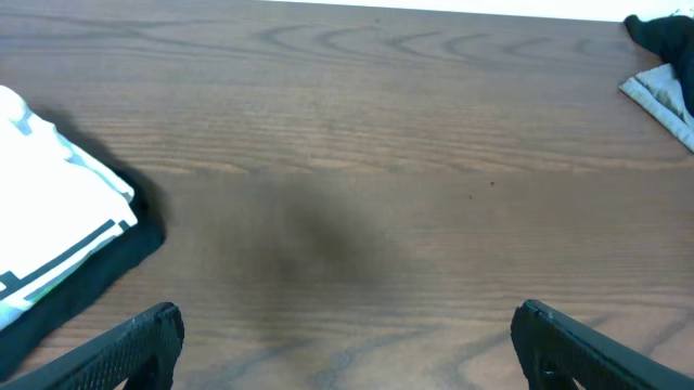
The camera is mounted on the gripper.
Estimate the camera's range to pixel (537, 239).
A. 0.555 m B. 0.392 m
B
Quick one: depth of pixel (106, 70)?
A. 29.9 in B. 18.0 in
B
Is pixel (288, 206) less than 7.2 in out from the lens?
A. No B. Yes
A
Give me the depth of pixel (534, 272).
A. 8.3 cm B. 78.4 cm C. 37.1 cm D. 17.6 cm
C
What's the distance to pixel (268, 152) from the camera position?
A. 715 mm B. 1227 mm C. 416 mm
C
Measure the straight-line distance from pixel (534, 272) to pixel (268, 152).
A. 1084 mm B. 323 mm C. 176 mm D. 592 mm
B
